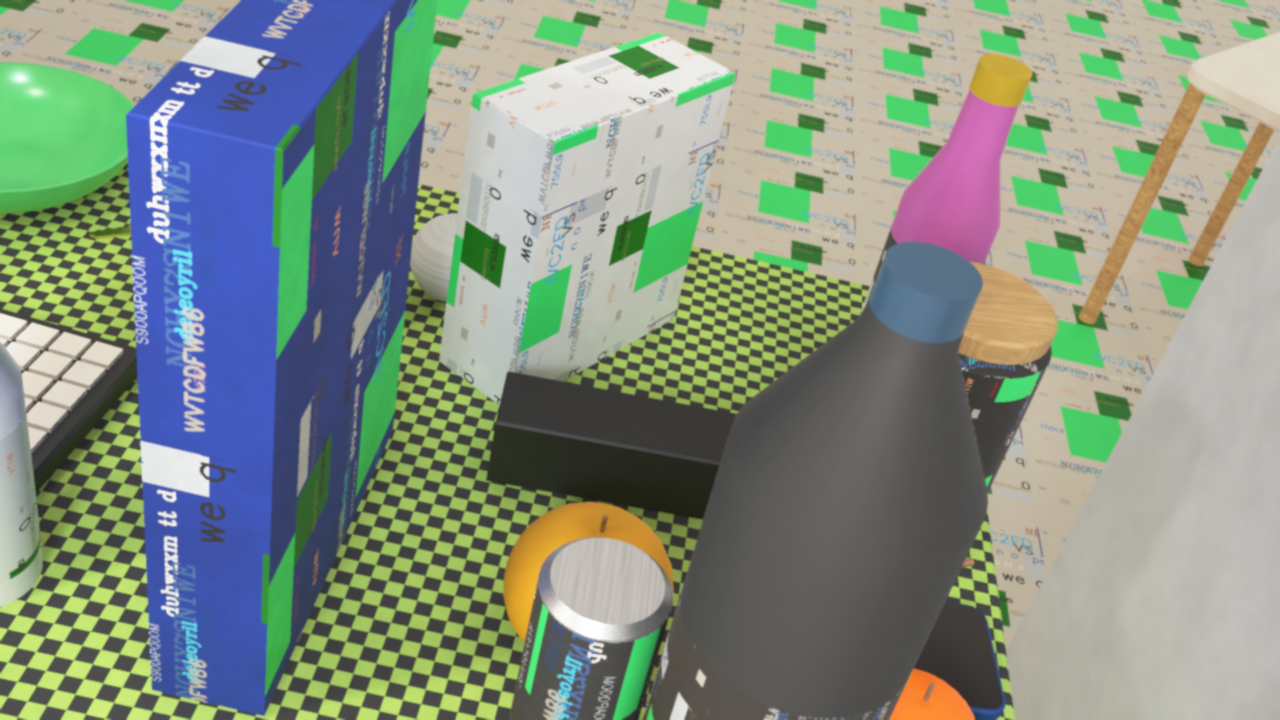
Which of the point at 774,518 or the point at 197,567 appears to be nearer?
the point at 774,518

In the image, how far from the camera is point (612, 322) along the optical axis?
0.837 metres

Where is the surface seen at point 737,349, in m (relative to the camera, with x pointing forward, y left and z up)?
(0.890, -0.064, 0.007)

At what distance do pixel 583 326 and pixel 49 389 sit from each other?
29.7 centimetres

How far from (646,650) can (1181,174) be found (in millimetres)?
2568

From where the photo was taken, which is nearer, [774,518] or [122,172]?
[774,518]

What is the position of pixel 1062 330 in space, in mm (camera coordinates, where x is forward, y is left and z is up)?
(2214, -691, 48)

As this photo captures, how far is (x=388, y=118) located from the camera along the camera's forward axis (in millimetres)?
567

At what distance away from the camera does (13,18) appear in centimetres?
237.5

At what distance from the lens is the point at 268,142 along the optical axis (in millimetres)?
431

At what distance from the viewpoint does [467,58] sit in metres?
2.584

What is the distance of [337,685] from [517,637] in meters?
0.090

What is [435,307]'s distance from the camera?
864 millimetres

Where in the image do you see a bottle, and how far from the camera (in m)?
(836, 516), 0.413 m

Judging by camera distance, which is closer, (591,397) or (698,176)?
(591,397)

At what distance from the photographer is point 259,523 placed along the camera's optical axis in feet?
1.737

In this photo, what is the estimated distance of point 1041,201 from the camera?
2.565 m

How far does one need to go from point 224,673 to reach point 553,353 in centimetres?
28.6
